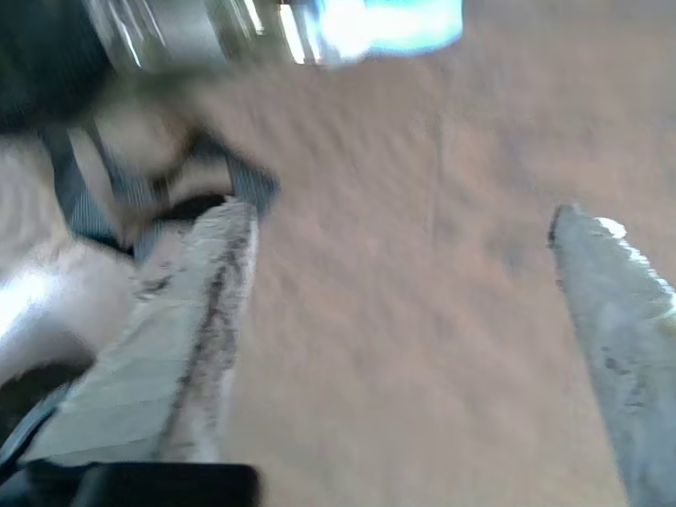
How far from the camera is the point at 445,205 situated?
25.7cm

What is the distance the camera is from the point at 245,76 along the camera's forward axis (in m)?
0.28

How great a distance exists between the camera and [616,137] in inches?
8.03

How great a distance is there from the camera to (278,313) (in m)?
0.36

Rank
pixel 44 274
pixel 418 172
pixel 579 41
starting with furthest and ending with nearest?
pixel 44 274, pixel 418 172, pixel 579 41

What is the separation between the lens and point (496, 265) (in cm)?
25.7

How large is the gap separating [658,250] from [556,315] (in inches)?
2.24

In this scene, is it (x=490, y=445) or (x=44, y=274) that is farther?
(x=44, y=274)

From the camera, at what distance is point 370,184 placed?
27.4 cm

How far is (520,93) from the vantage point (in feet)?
0.71

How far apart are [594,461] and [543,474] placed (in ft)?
0.11

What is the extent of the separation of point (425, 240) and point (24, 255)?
0.42 m

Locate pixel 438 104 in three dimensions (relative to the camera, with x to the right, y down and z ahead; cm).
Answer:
(4.7, -6.9, 23.6)

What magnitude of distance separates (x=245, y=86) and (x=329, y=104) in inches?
2.07

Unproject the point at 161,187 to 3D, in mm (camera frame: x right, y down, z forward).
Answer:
(-121, -45, 357)

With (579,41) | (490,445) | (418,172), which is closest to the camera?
(579,41)

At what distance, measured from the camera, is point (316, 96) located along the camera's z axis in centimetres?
26.6

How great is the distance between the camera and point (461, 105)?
0.755 feet

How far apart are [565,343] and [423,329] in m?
0.08

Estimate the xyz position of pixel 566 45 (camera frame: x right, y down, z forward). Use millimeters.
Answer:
(91, -82, 199)

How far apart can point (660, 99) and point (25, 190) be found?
1.549 ft

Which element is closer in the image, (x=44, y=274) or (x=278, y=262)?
(x=278, y=262)
